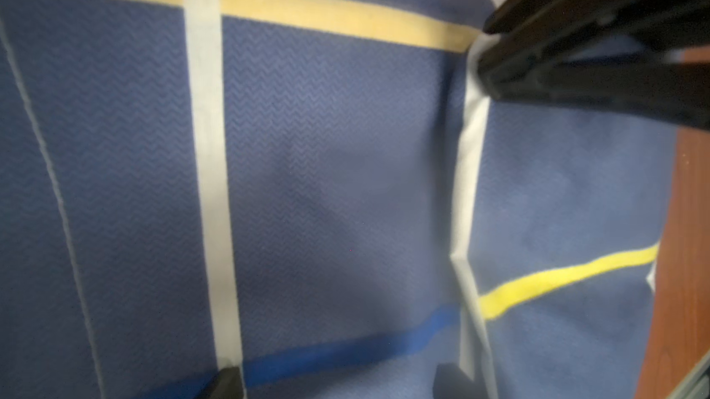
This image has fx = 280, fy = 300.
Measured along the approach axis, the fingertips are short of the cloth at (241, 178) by 0.022 m.
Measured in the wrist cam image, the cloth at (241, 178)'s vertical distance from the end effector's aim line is 0.056 m up.
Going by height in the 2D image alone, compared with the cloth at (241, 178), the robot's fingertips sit lower.
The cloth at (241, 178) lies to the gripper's left.
